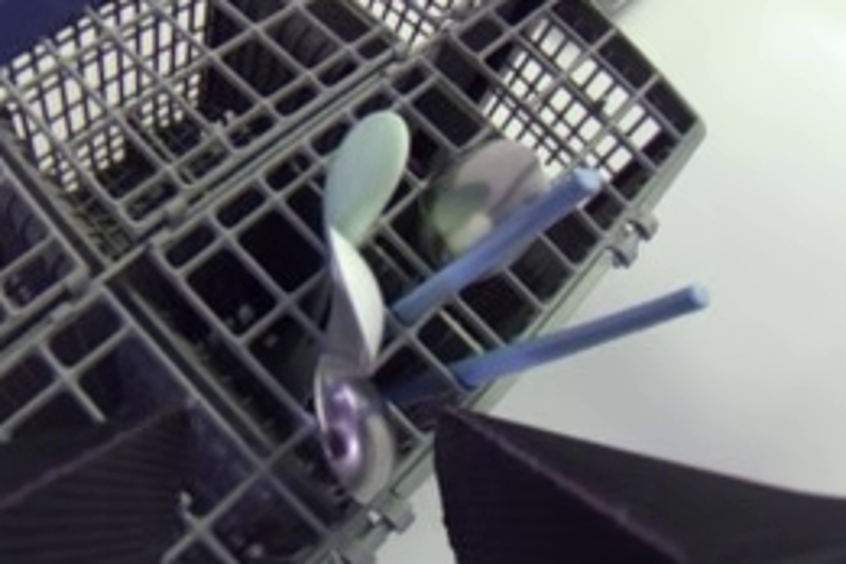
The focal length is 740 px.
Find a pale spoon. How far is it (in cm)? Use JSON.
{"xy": [364, 218], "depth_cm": 13.9}
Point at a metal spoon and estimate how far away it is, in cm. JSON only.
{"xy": [484, 192], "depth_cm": 14.8}
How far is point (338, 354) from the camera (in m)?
0.134
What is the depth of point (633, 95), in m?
0.199
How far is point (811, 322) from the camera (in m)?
0.327
